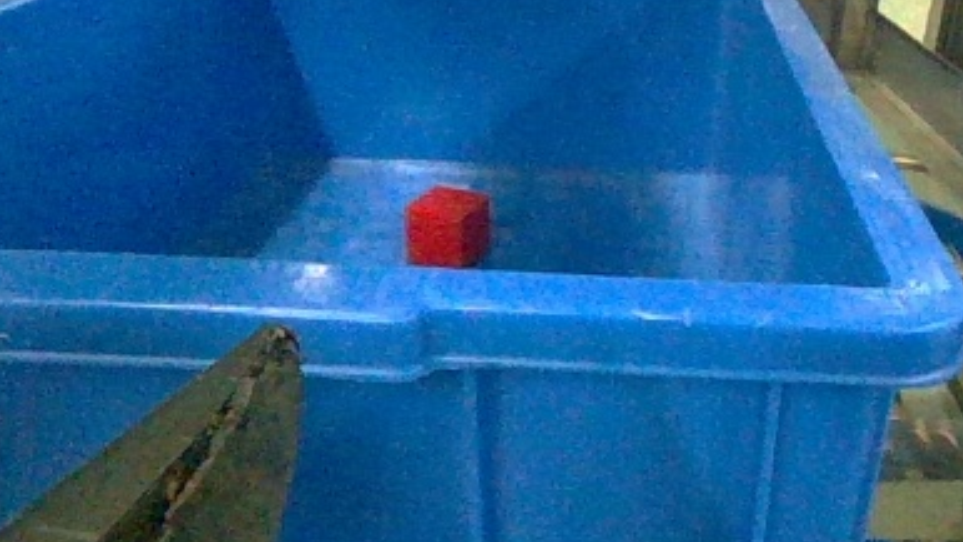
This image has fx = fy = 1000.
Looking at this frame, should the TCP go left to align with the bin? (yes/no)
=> Yes
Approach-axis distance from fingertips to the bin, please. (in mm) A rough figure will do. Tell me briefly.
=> Approx. 84mm.
